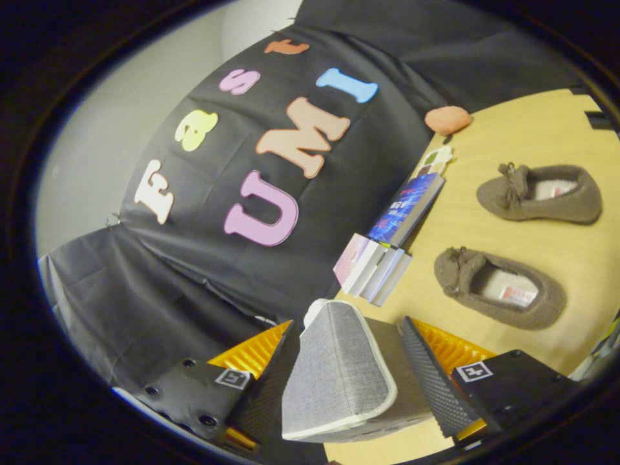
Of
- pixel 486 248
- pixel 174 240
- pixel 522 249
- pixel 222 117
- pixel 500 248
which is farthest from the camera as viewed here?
pixel 174 240

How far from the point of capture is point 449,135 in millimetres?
636

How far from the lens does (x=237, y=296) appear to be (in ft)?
3.221

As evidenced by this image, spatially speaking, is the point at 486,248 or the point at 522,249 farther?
the point at 486,248

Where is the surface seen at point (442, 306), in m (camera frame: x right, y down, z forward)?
(0.229, 0.152, 0.299)

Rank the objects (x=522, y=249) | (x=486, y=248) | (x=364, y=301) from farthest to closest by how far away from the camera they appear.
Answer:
(x=364, y=301)
(x=486, y=248)
(x=522, y=249)

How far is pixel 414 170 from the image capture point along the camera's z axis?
0.798m

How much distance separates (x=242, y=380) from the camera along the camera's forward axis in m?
0.062

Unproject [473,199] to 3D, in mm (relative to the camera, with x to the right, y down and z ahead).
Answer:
(359, -91, 368)

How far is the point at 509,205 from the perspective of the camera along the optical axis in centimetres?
20.9

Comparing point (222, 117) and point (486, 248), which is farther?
point (222, 117)

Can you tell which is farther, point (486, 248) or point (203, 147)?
point (203, 147)

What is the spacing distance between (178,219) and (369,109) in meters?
1.070

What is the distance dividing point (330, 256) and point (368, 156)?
1.754ft

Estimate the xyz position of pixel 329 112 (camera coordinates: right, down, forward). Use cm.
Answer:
(5.7, -61.2, 79.5)

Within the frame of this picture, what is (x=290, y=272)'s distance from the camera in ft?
3.136

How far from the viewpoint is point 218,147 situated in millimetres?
834

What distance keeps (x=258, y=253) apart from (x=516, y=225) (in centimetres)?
92.4

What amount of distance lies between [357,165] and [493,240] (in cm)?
68.7

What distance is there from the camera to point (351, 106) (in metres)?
0.784

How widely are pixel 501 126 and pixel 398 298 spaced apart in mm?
643

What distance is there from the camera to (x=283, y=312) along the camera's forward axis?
1.001 m

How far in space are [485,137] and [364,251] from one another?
55.6 centimetres
